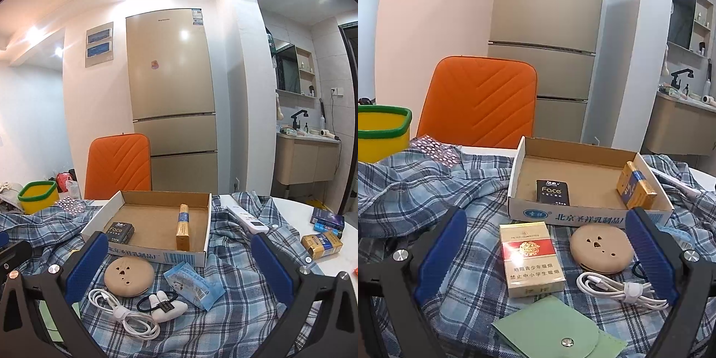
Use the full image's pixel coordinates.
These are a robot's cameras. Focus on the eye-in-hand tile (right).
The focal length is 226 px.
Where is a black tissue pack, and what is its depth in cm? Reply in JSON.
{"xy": [553, 192], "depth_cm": 32.3}
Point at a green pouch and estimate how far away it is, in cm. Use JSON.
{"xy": [557, 336], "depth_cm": 13.5}
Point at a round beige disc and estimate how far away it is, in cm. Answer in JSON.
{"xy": [602, 246], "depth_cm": 25.0}
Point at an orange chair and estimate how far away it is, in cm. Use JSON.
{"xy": [480, 102], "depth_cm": 63.4}
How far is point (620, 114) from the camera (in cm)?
130.4
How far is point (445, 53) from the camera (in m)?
1.35
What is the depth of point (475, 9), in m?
1.26
